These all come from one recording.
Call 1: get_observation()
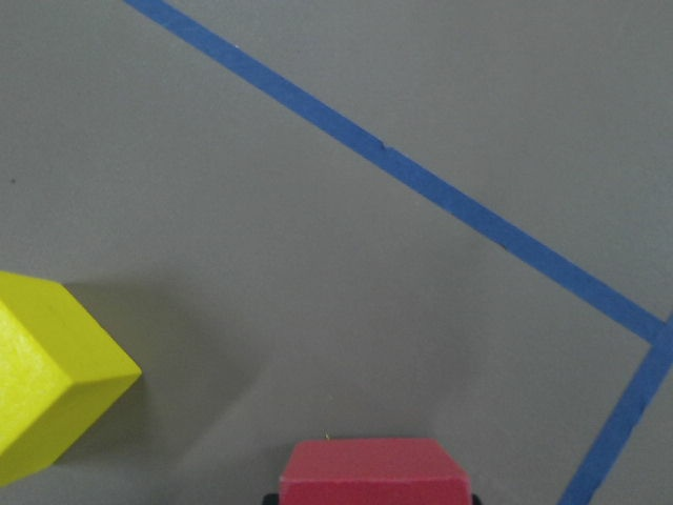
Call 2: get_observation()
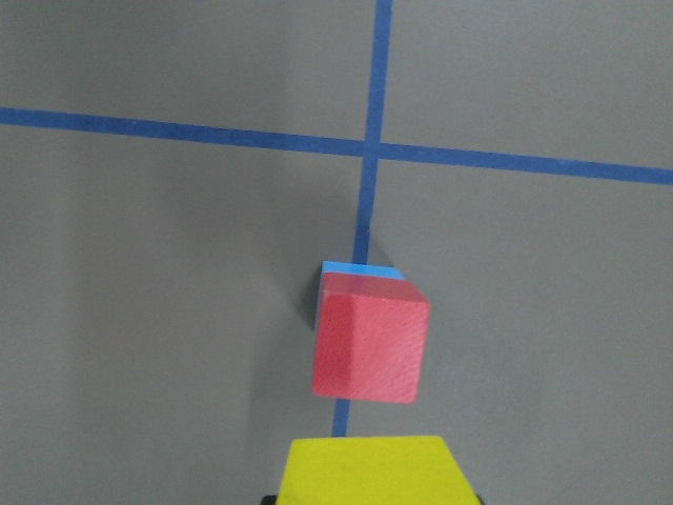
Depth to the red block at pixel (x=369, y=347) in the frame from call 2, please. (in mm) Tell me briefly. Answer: The red block at pixel (x=369, y=347) in the frame from call 2 sits about 219 mm away.
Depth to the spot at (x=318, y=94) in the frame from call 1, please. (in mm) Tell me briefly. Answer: It's roughly 206 mm from the lens.
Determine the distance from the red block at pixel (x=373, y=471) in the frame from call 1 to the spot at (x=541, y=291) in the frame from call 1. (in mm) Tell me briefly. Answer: Around 96 mm, point to point.
